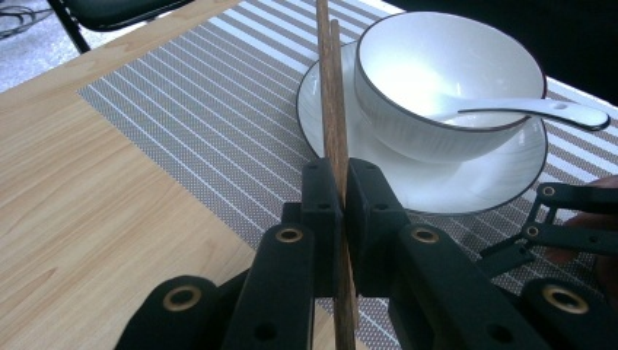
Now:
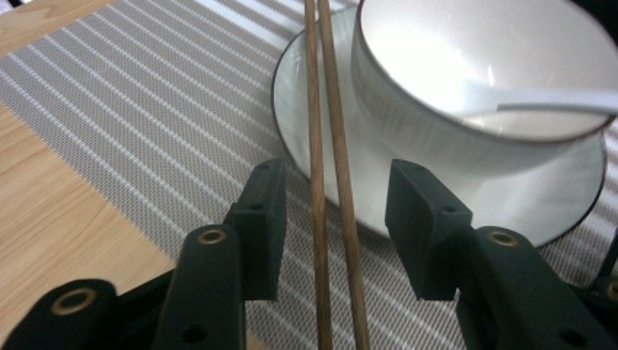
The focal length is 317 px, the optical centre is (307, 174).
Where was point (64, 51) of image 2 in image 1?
[140, 75]
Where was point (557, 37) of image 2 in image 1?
[504, 63]
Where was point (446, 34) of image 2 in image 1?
[426, 61]
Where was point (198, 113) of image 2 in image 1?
[240, 120]
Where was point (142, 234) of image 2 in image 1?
[201, 203]
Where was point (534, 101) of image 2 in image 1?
[481, 106]
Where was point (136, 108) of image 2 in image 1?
[194, 116]
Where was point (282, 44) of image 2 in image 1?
[303, 69]
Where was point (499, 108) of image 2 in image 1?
[459, 112]
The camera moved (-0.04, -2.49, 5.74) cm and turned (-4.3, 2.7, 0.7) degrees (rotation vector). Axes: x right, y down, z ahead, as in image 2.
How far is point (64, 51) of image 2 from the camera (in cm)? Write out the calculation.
Same point in image 1: (140, 75)
Lens distortion: small
With the camera's turn undone = (140, 75) rotated by (4.3, -2.7, -0.7) degrees = (114, 47)
Parallax in x = 114 - 64 = 50 px
Pixels from centre = 114 - 307 = -193 px
Depth = (focal length · move right - pixels from centre · move ahead) / parallax = (317 · (-0.04) - (-193) · 5.74) / 50 = (-12.68 - (-1107.82)) / 50 = 1095.14 / 50 = 21.9 cm
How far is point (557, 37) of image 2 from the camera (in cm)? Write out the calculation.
Same point in image 1: (504, 63)
Lens distortion: small
With the camera's turn undone = (504, 63) rotated by (4.3, -2.7, -0.7) degrees = (488, 37)
Parallax in x = 488 - 557 = -69 px
Pixels from centre = 488 - 307 = 181 px
Depth = (focal length · move right - pixels from centre · move ahead) / parallax = (317 · (-0.04) - 181 · 5.74) / (-69) = (-12.68 - 1038.94) / (-69) = -1051.62 / (-69) = 15.2 cm
